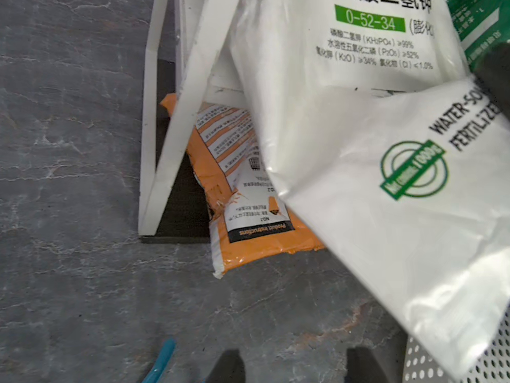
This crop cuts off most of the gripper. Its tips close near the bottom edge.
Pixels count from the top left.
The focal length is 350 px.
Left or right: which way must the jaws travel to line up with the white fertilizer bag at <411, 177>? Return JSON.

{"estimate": "right"}

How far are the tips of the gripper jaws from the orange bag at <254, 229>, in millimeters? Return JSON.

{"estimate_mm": 163}

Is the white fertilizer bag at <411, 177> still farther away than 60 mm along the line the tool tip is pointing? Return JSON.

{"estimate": false}

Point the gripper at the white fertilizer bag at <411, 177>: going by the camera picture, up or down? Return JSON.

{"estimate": "up"}

